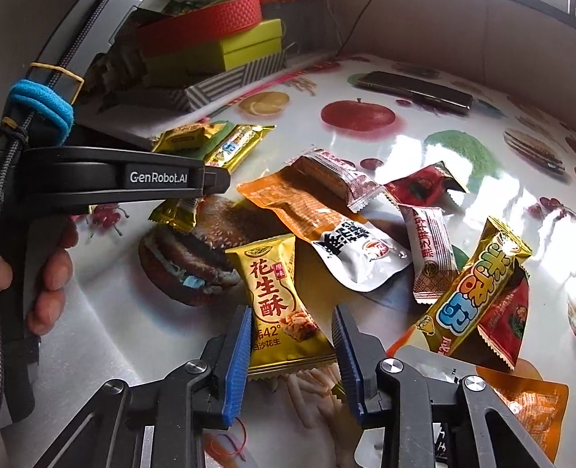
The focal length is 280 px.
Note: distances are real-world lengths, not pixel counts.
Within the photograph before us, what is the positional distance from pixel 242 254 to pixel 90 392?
12.6 cm

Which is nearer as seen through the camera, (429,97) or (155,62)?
(429,97)

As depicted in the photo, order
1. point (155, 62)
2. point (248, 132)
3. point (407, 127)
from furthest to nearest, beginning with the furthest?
point (155, 62) → point (407, 127) → point (248, 132)

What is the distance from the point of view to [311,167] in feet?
0.680

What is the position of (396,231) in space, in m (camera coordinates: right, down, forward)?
(0.069, -0.002, 0.171)

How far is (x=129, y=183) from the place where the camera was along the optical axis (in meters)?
0.087

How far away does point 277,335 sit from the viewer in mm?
111

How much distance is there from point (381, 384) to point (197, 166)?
11.4cm

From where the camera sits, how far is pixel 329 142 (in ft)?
0.814

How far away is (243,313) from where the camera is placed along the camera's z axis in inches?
4.32

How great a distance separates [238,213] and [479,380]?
17.5 cm

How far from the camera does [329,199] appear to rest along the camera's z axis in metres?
0.197

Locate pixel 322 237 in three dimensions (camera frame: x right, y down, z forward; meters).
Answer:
(0.020, 0.002, 0.162)

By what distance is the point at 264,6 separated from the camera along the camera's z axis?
1.259ft

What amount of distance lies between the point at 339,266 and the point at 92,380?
0.161 metres

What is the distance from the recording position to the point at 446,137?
243 mm

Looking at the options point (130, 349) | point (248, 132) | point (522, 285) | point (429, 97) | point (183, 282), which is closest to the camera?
point (522, 285)

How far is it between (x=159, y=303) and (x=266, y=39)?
0.446 metres

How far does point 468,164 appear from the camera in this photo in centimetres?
21.2

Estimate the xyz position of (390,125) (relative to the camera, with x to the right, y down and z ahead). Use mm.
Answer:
(106, -113, 263)

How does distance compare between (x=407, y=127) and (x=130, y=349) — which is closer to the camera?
(x=130, y=349)

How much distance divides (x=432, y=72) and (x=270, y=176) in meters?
0.415

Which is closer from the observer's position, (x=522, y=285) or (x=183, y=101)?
(x=522, y=285)
